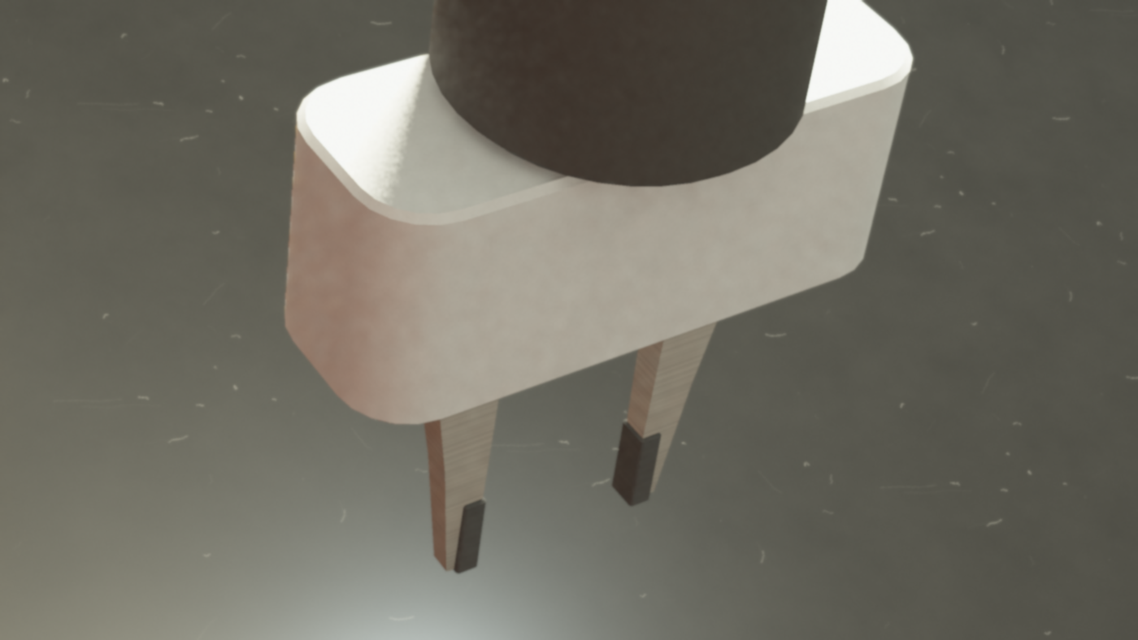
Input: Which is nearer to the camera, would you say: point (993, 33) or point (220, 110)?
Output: Point (220, 110).
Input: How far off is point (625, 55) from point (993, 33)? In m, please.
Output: About 1.70 m.
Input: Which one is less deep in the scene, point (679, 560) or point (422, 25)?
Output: Point (679, 560).
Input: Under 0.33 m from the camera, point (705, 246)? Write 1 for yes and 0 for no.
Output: 0
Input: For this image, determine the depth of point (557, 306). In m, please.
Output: About 0.51 m.
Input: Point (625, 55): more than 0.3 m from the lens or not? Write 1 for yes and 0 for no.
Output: 1
